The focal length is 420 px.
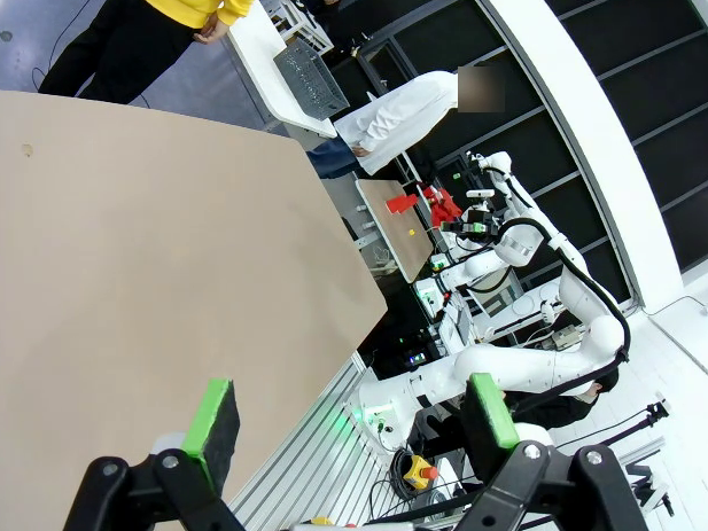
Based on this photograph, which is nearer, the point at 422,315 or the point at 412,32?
the point at 422,315

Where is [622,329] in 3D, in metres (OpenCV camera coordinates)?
(0.629, 0.148, 0.827)

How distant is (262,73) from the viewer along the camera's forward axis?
1.32 m

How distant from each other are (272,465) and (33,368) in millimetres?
515

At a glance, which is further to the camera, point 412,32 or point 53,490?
point 412,32

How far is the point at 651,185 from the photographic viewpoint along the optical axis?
358.9 cm

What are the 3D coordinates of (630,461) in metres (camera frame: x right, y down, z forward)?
(0.666, 0.469, 0.765)

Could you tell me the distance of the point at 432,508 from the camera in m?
0.73

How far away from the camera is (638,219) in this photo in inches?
143.97

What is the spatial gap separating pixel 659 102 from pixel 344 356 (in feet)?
14.86

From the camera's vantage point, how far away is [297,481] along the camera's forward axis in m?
0.74

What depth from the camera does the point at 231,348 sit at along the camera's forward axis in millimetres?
575

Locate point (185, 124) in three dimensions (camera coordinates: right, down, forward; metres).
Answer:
(-0.322, -0.271, 0.722)

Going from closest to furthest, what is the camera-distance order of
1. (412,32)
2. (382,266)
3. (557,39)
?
(382,266) < (557,39) < (412,32)

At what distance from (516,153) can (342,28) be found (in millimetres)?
2389

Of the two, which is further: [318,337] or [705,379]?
[705,379]

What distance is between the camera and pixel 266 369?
621 millimetres

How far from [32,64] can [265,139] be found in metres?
1.41

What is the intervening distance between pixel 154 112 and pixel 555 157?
13.745 ft

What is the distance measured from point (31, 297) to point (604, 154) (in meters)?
4.54

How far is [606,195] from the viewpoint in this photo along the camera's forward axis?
3.71 meters

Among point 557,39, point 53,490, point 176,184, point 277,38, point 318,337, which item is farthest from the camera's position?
point 557,39

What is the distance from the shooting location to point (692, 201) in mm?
3467
